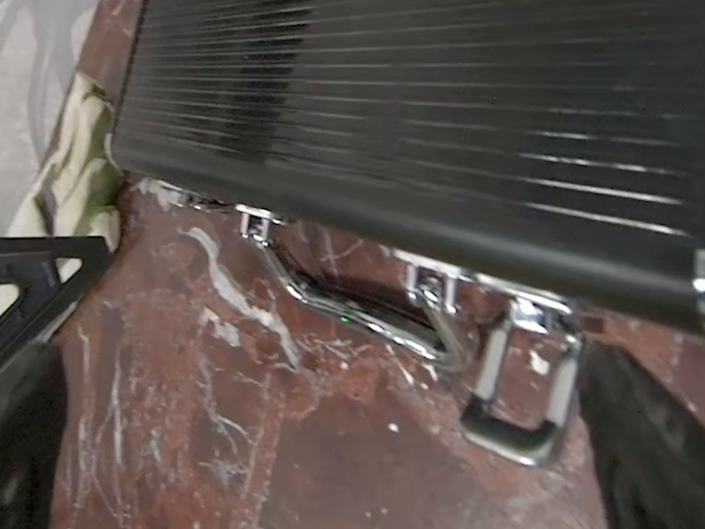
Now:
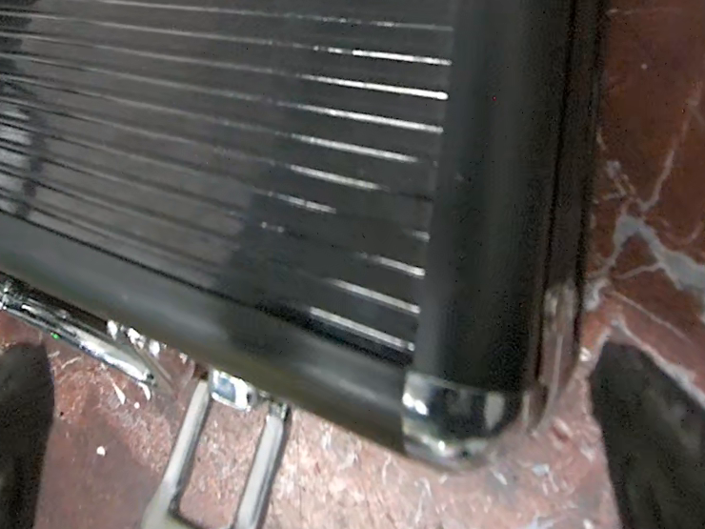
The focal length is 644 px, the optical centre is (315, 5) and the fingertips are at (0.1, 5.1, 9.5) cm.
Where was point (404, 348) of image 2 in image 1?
[691, 239]
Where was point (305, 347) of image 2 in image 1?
[598, 252]
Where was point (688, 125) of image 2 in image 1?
out of view
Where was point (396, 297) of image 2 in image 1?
[678, 198]
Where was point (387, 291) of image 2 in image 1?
[669, 194]
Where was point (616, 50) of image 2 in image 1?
out of view
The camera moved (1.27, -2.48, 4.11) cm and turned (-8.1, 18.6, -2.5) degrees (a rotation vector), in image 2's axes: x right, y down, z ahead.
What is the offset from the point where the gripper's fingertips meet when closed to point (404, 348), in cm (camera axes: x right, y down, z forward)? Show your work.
Same point in image 1: (691, 239)
Lens distortion: small
Corrected for the turn = (691, 239) rotated by (8.1, -18.6, 2.5) degrees = (433, 129)
Disparity in y = 129 − 348 = -219 px
Pixels from centre = 129 − 5 = 124 px
Depth = (focal length × move down − pixels from centre × move ahead) / disparity = (644 × (-2.48) − 124 × 4.11) / (-219) = (-1597.12 − 509.64) / (-219) = -2106.76 / (-219) = 9.6 cm
Right of the camera ≈ 1.3 cm
Down from the camera ≈ 4.8 cm
From the fingertips = (right, down, depth) − fingertips = (1.3, 4.8, 9.6) − (0.1, 5.1, 9.5) = (1.2, -0.3, 0.1) cm
Between the fingers? yes
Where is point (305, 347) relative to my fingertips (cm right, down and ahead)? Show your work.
Same point in image 1: (598, 252)
Lens distortion: small
Corrected for the turn = (598, 252) rotated by (8.1, -18.6, 2.5) degrees = (359, 143)
Disparity in y = 143 − 347 = -204 px
Pixels from centre = 143 − 5 = 138 px
Depth = (focal length × move down − pixels from centre × move ahead) / disparity = (644 × (-2.48) − 138 × 4.11) / (-204) = (-1597.12 − 567.18) / (-204) = -2164.3 / (-204) = 10.6 cm
Right of the camera ≈ -0.2 cm
Down from the camera ≈ 5.2 cm
From the fingertips = (right, down, depth) − fingertips = (-0.2, 5.2, 10.6) − (0.1, 5.1, 9.5) = (-0.3, 0.1, 1.1) cm
Between the fingers? maybe
